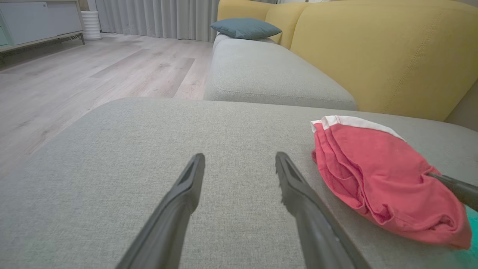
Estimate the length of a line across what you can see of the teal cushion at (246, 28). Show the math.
Physical size ≈ 65.1 cm
Endpoints: (211, 24), (281, 32)
Apparent size = √((281 - 211)² + (32 - 24)²) = 70 px
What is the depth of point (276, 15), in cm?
189.8
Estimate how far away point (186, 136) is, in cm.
29.2
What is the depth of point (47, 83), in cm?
125.5
